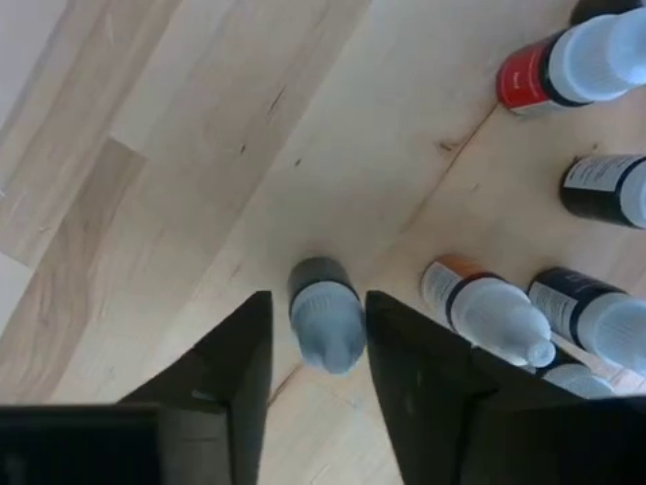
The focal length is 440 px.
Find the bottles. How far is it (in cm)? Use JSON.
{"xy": [626, 189], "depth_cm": 10.5}
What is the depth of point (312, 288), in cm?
10.5
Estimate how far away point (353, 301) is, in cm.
10.2
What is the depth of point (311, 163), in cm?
12.7
